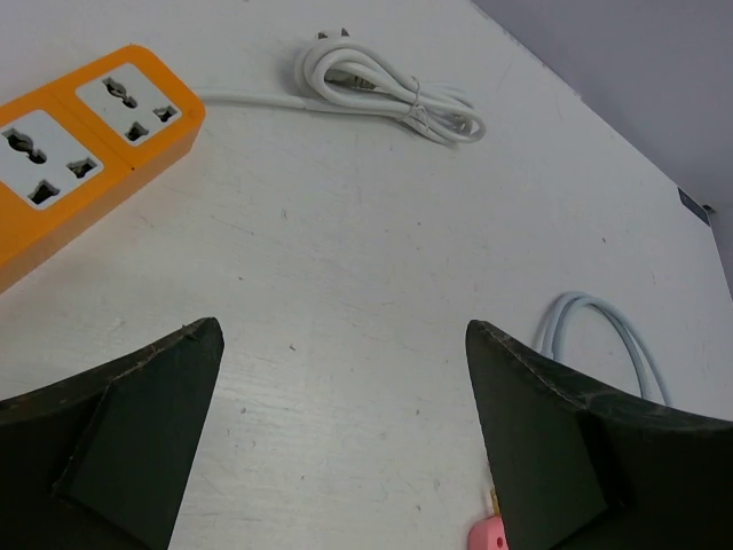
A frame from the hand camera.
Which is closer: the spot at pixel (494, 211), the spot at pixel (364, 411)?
spot at pixel (364, 411)
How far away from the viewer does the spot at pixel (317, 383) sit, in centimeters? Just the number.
25.3
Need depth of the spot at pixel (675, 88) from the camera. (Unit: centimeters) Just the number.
60.5
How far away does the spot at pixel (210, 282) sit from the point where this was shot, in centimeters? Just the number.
23.5
